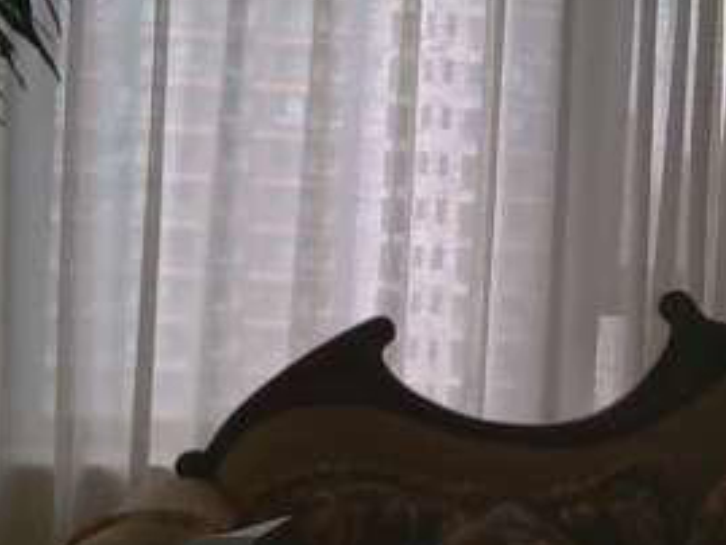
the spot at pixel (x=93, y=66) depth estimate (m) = 2.49
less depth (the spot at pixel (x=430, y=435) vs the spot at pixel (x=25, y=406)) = spot at pixel (x=430, y=435)
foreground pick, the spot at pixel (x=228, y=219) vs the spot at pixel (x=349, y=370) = spot at pixel (x=349, y=370)
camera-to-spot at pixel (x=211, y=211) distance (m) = 2.49
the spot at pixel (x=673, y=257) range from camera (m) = 2.49
